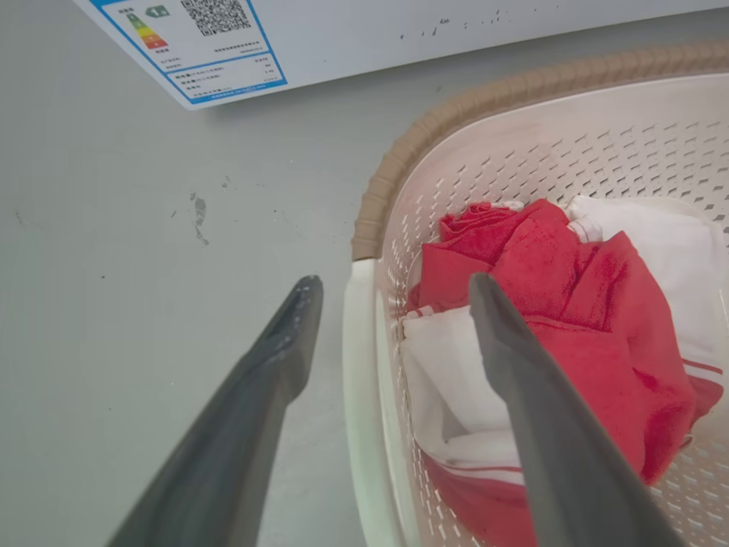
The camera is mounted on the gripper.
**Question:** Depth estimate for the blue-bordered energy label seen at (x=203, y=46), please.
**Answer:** I'd say 23.7 centimetres.

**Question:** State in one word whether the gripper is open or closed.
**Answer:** Open

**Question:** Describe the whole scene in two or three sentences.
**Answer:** A light-coloured perforated basket with a tan wrapped section on its rim holds crumpled red and white fabric. It sits on a gray, slightly scuffed floor beside a white appliance with a blue-bordered energy label. Two dark gripper fingers reach in from the bottom, one on each side of the basket's rim.

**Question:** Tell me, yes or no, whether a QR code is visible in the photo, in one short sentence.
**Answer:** Yes, a QR code is visible.

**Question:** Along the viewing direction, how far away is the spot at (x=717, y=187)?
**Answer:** Maybe 22.6 centimetres.

